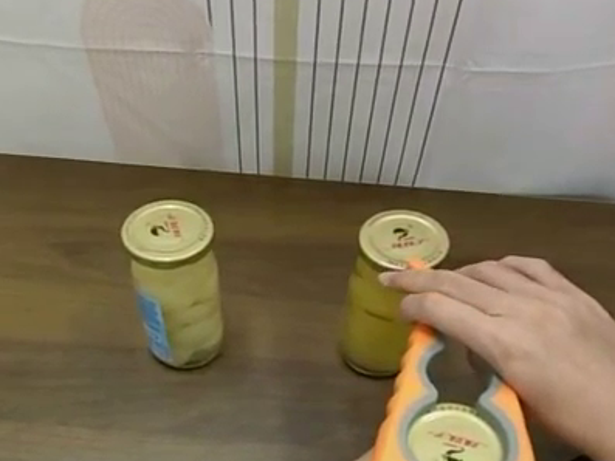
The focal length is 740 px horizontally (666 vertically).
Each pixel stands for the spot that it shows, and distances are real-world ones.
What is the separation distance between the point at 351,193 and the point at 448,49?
0.557 ft

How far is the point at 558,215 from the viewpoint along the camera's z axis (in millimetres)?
695

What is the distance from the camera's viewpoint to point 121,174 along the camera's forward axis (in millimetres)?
688

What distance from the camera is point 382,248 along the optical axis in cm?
44.9

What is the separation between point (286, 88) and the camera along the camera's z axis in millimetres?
604

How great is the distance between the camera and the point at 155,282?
466 millimetres

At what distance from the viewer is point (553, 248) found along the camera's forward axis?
0.66 metres

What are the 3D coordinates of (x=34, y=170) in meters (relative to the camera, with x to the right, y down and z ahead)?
(-0.248, -0.059, 0.682)

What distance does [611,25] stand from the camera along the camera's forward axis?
1.825 feet

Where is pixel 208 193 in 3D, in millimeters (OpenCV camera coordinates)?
(-89, -36, 669)

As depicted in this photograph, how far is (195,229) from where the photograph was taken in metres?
0.45

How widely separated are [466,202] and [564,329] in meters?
0.35

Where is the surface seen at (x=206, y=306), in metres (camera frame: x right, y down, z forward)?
(-0.069, 0.058, 0.500)

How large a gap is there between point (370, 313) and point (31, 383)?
0.25 metres

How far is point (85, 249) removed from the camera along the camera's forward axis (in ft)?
2.02
